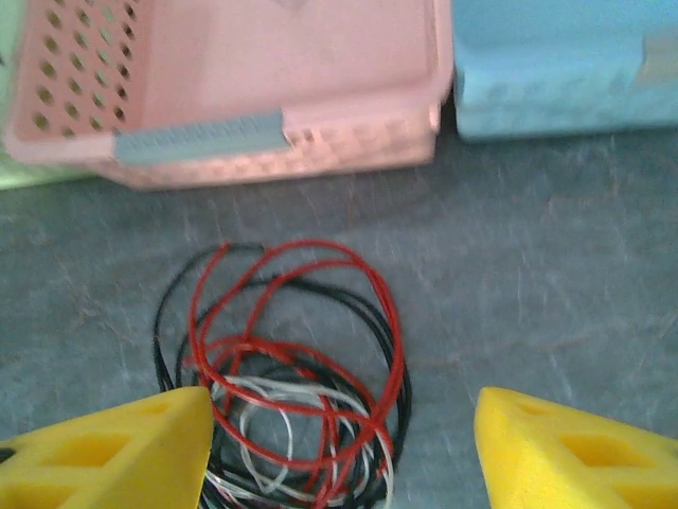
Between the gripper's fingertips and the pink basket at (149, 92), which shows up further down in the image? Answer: the gripper's fingertips
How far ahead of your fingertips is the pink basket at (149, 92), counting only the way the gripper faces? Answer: 23.1 centimeters
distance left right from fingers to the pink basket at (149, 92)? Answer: left by 13.3 centimeters
